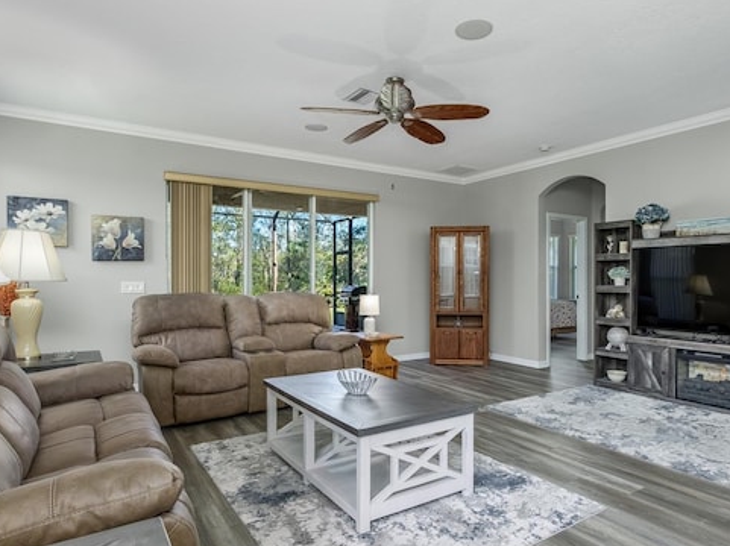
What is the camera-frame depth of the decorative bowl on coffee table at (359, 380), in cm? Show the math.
Edges: (337, 377), (377, 377)
True size across the view ≈ 24.7 cm
Size in pixels = 377 - 337 = 40 px
Focal length ≈ 480 px
Depth = focal length * true size / size in pixels = 480 * 24.7 / 40 = 296.4 cm
